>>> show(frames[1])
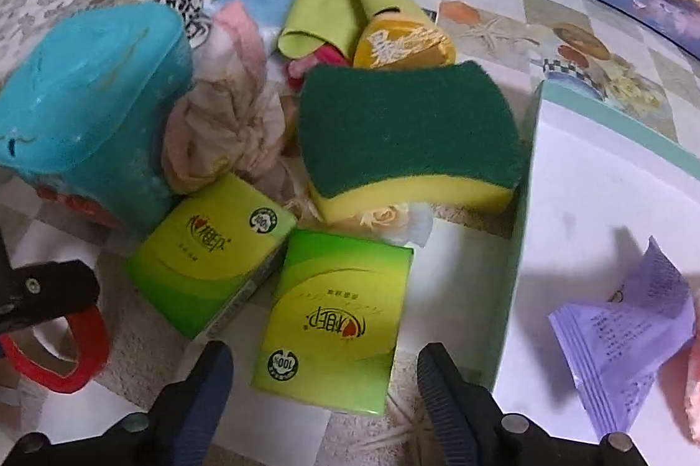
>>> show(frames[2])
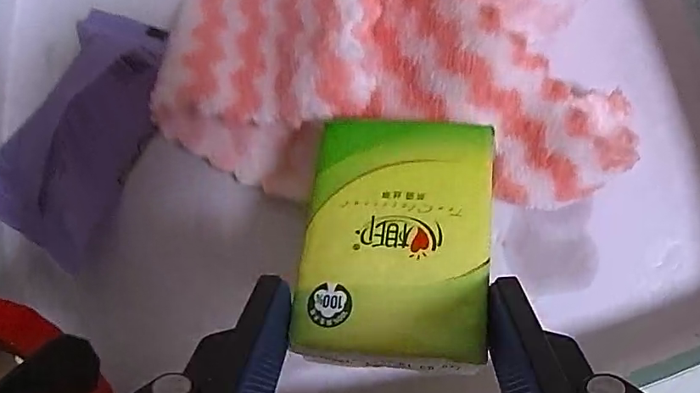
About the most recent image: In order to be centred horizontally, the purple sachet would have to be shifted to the right.
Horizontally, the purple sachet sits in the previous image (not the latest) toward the right.
